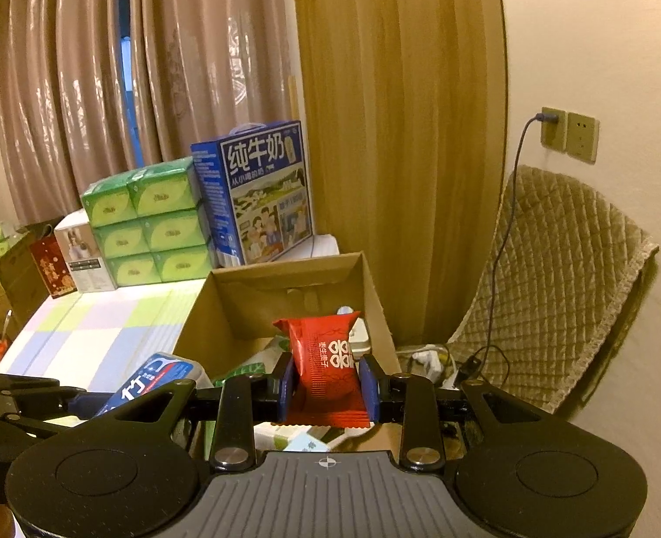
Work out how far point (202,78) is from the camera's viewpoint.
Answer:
About 121.7 centimetres
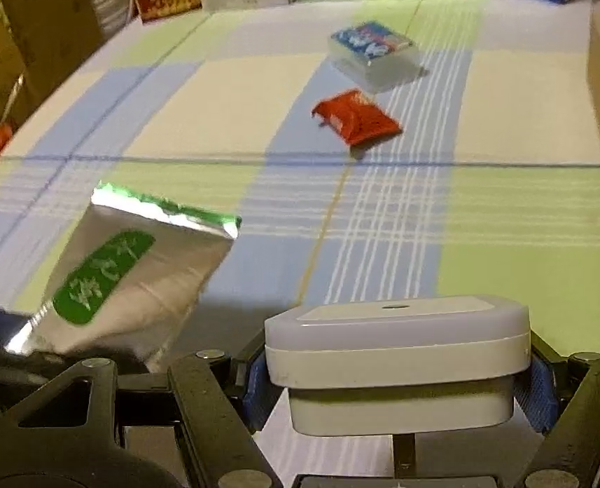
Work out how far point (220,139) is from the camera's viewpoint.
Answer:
About 42.9 centimetres
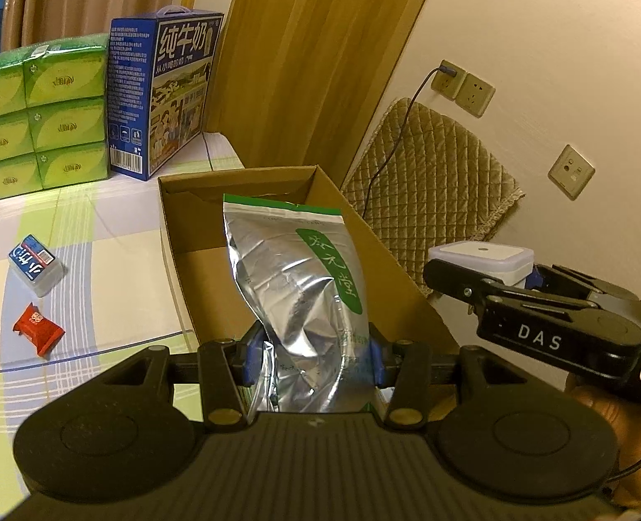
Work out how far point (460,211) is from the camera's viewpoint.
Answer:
About 63.8 centimetres
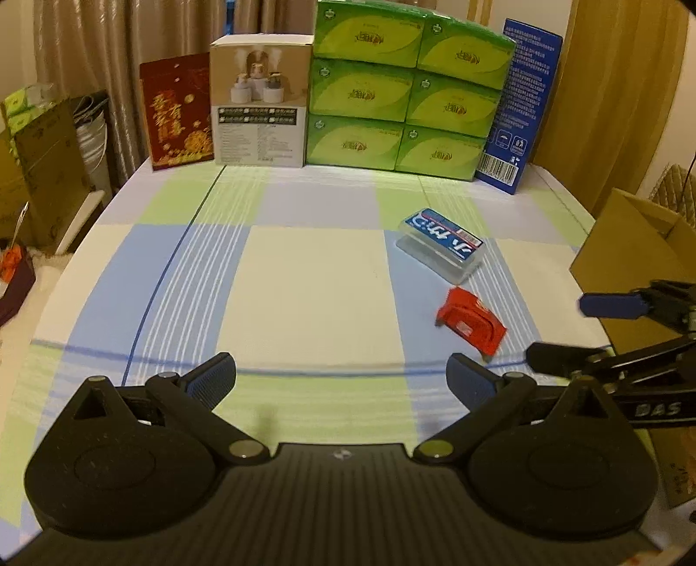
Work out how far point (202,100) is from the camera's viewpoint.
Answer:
About 35.4 centimetres
